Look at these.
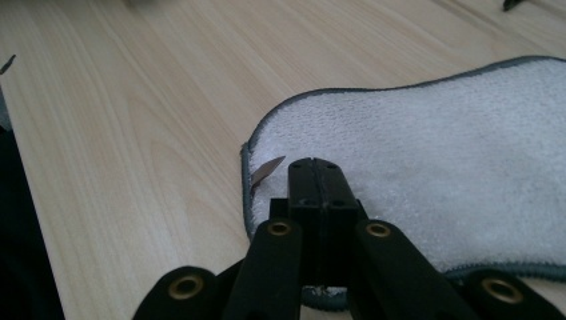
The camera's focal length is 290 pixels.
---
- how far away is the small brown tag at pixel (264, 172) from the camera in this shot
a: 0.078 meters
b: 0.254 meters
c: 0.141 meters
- c
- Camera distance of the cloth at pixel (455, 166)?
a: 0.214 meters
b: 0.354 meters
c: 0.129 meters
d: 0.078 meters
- c
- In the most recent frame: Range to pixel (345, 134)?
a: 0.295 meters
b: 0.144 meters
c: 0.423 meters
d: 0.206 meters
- b
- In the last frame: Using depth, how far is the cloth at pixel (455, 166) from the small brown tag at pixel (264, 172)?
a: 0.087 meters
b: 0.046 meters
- a
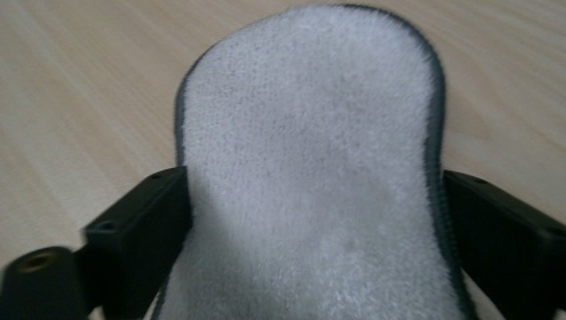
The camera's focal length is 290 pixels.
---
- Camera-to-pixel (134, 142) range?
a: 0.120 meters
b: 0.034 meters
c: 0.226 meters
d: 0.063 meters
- a
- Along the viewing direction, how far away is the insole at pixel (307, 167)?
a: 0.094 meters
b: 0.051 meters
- a
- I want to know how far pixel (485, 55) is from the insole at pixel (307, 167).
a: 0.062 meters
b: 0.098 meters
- b
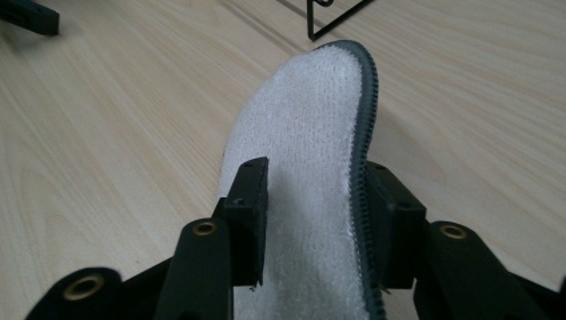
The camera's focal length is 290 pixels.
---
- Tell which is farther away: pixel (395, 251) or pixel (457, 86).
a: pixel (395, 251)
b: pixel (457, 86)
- b
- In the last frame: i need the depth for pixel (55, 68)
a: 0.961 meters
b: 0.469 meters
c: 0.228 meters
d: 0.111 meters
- c
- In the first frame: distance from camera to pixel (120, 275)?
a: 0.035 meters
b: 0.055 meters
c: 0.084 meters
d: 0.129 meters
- d
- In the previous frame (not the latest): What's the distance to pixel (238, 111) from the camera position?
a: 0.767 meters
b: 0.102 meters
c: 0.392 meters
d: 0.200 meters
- b
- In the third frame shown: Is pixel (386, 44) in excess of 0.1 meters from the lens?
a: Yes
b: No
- a
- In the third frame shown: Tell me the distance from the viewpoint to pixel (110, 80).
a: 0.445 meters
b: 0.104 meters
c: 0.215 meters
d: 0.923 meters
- c
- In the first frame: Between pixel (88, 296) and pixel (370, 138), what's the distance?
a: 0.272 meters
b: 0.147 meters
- b
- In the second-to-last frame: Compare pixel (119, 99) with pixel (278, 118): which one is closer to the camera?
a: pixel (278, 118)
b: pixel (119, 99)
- a
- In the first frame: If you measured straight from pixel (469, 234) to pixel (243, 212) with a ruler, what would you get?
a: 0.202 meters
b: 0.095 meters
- b
